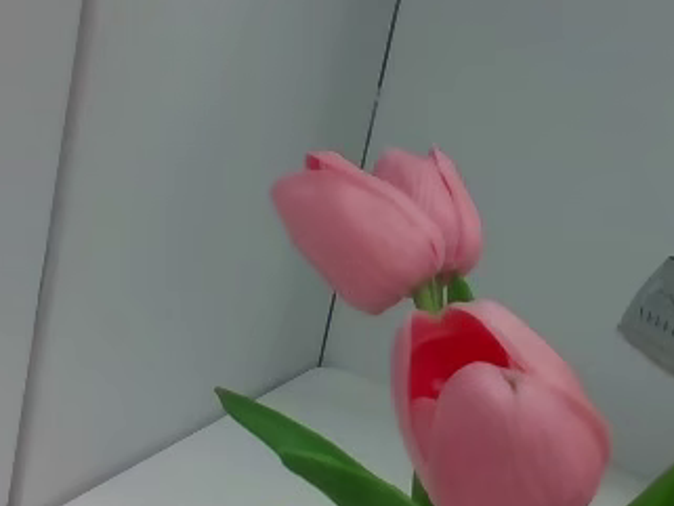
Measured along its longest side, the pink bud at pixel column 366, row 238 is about 0.042 m.
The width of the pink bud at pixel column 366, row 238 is 0.029 m.
